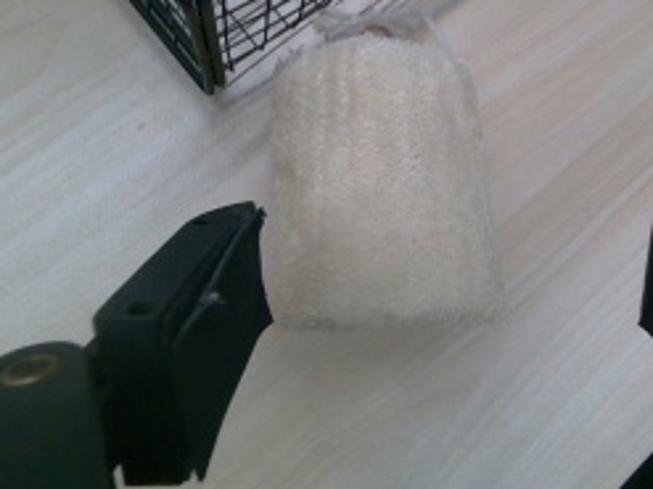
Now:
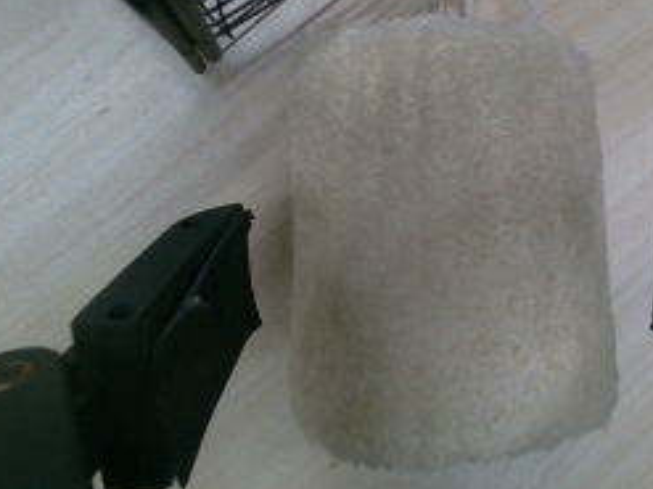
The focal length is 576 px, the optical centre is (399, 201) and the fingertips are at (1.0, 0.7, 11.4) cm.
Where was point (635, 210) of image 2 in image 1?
[542, 207]
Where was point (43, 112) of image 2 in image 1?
[98, 126]
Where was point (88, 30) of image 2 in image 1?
[134, 70]
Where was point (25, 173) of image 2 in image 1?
[82, 168]
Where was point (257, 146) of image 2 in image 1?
[249, 154]
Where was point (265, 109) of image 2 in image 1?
[256, 126]
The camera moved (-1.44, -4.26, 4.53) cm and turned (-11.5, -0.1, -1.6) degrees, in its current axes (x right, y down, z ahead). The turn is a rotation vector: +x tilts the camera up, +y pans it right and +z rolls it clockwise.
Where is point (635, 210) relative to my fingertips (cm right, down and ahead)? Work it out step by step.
Same point in image 1: (542, 207)
Lens distortion: small
Without the rotation = (542, 207) rotated by (11.5, 0.1, 1.6) degrees = (547, 94)
Parallax in y = 94 - 210 = -116 px
Pixels from centre = 94 - 201 = -107 px
Depth = (focal length * move down - pixels from centre * move ahead) / parallax = (576 * (-4.26) - (-107) * 4.53) / (-116) = (-2453.76 - (-484.71)) / (-116) = -1969.05 / (-116) = 17.0 cm
Right of the camera = (x - centre x) * depth / focal length = (635 - 399) * 17.0 / 576 = 7.0 cm
Down from the camera = (y - centre y) * depth / focal length = (210 - 201) * 17.0 / 576 = 0.3 cm
Offset = (right, down, depth) - fingertips = (7.0, 0.3, 17.0) - (1.0, 0.7, 11.4) = (6.0, -0.4, 5.6) cm
Between the fingers? no
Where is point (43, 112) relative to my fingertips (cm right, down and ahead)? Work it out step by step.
Same point in image 1: (98, 126)
Lens distortion: small
Without the rotation = (98, 126) rotated by (11.5, 0.1, 1.6) degrees = (88, -5)
Parallax in y = -5 - 112 = -117 px
Pixels from centre = -5 - 201 = -206 px
Depth = (focal length * move down - pixels from centre * move ahead) / parallax = (576 * (-4.26) - (-206) * 4.53) / (-117) = (-2453.76 - (-933.18)) / (-117) = -1520.58 / (-117) = 13.0 cm
Right of the camera = (x - centre x) * depth / focal length = (43 - 399) * 13.0 / 576 = -8.0 cm
Down from the camera = (y - centre y) * depth / focal length = (112 - 201) * 13.0 / 576 = -2.0 cm
Offset = (right, down, depth) - fingertips = (-8.0, -2.0, 13.0) - (1.0, 0.7, 11.4) = (-9.0, -2.7, 1.6) cm
Between the fingers? no
